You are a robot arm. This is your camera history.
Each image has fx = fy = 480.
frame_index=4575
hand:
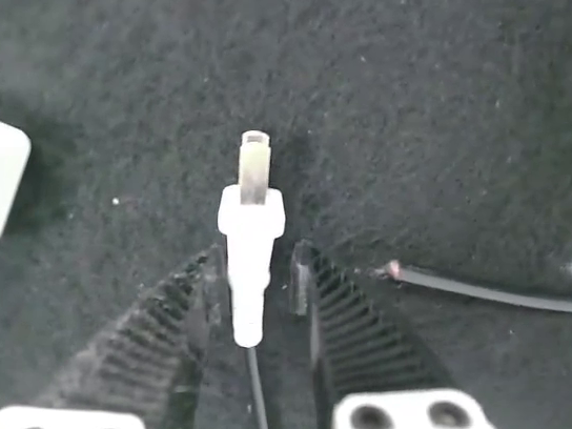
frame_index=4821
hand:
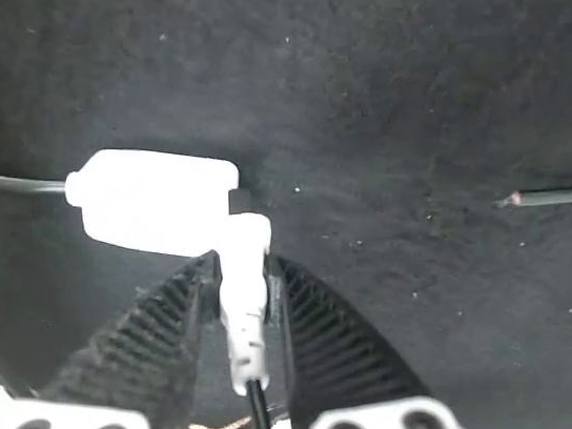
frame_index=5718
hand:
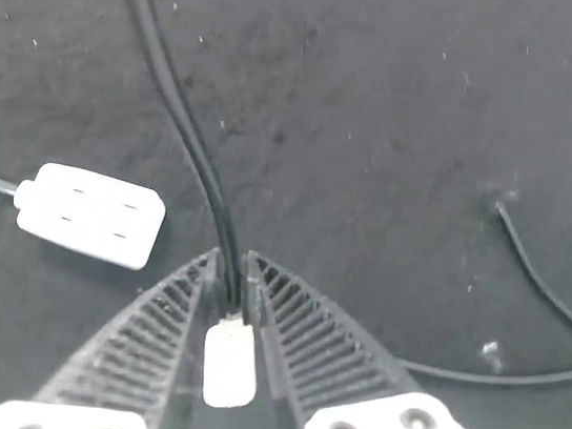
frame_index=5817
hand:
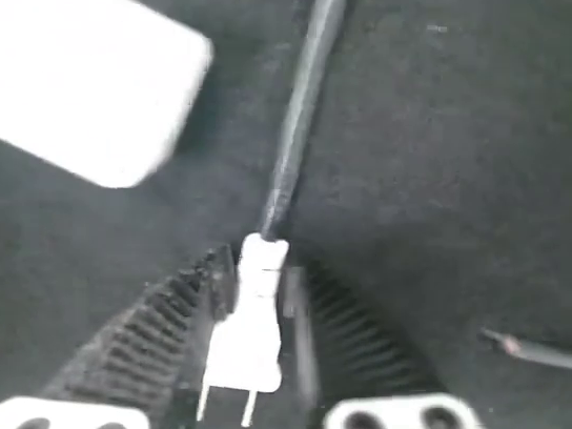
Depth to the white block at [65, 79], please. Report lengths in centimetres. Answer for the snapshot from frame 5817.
8.6
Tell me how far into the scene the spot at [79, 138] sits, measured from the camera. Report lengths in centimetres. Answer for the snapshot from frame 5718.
20.3
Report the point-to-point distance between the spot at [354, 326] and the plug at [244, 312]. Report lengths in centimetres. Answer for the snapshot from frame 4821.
3.0
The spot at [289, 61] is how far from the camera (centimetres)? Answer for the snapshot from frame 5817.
9.9
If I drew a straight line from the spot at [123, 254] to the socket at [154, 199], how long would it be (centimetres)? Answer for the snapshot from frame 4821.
3.8
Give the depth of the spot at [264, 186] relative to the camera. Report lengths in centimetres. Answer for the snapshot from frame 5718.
20.7
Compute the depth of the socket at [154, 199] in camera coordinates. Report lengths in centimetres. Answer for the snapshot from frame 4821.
15.9
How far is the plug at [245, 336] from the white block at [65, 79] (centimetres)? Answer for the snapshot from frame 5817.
7.3
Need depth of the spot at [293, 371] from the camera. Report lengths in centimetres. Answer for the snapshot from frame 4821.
9.1
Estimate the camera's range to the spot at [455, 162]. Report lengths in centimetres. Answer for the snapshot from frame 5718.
22.0
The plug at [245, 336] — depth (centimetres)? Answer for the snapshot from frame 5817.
12.1
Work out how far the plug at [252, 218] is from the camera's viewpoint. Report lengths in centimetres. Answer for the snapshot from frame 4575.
10.8
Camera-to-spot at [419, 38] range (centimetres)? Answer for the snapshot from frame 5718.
23.5
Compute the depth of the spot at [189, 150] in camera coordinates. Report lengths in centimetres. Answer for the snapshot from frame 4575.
11.6
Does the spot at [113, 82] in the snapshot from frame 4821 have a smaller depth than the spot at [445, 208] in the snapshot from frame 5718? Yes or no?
yes
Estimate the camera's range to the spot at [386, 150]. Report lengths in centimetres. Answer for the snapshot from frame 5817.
10.7
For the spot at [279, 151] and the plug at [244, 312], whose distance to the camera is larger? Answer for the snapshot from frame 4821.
spot at [279, 151]
